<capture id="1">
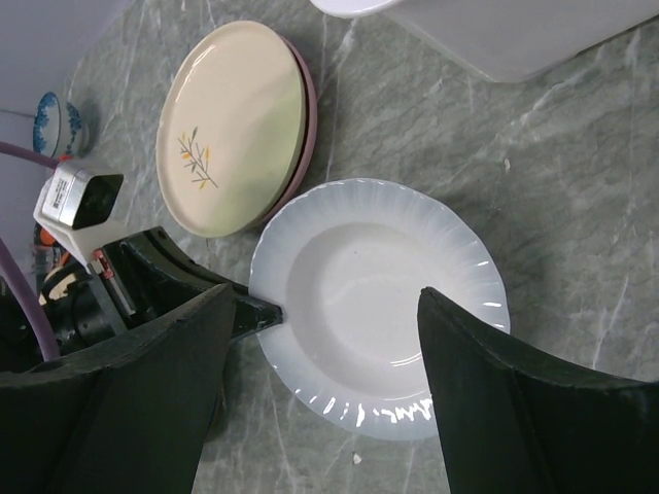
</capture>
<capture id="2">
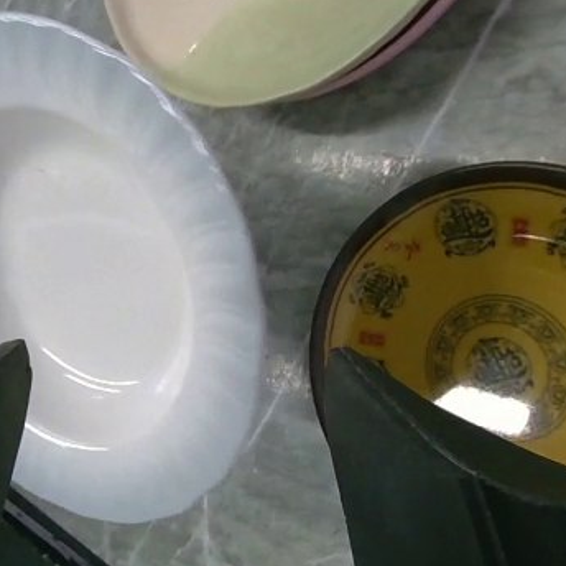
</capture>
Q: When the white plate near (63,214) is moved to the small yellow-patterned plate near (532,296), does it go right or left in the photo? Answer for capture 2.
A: right
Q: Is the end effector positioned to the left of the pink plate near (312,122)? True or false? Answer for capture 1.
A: false
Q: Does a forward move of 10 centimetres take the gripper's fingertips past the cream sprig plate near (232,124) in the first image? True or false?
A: false
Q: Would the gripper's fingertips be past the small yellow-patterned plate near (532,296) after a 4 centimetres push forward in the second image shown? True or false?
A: false
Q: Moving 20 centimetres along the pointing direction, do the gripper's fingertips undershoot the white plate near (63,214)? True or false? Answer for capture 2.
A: false
